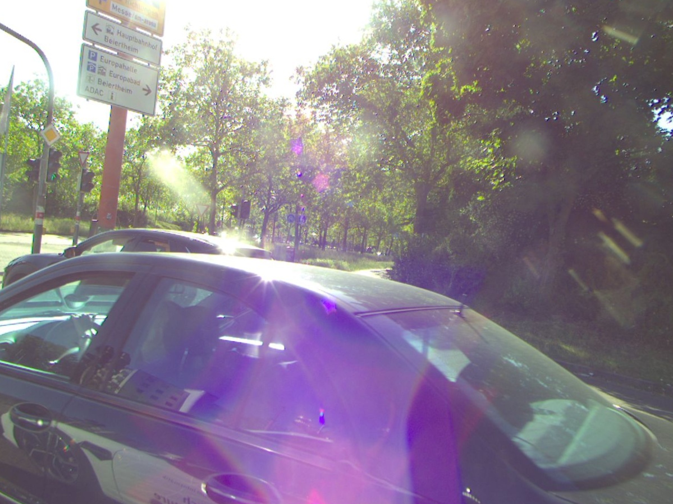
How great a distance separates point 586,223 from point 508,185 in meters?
5.54

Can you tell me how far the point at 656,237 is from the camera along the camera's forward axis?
14696 mm

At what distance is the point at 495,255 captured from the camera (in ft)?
54.2

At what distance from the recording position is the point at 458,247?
1702cm

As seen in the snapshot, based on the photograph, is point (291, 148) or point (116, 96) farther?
point (291, 148)

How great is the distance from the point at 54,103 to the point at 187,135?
13.0 meters

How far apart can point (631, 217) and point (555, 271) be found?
4.17m

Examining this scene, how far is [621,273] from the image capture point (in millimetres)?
13627

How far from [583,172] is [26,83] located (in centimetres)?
3938

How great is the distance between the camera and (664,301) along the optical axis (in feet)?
40.5

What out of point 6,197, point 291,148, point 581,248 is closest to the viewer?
point 581,248

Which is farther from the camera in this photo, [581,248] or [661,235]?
[581,248]

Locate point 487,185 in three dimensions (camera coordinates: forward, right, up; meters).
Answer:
(15.36, 4.09, 1.75)

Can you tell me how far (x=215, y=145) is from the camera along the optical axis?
32338mm

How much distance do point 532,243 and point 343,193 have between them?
14.9 m

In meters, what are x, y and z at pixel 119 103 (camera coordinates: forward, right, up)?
(12.80, -5.14, 3.37)

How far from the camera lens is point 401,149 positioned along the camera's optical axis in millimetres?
33713

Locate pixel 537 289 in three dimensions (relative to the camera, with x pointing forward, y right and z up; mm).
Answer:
(14321, 5039, -894)

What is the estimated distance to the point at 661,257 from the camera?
43.5 ft

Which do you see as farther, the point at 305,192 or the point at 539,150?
the point at 305,192

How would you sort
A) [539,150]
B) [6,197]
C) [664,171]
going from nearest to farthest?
[539,150] < [664,171] < [6,197]

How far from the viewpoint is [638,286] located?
13.4m

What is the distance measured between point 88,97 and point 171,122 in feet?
73.2
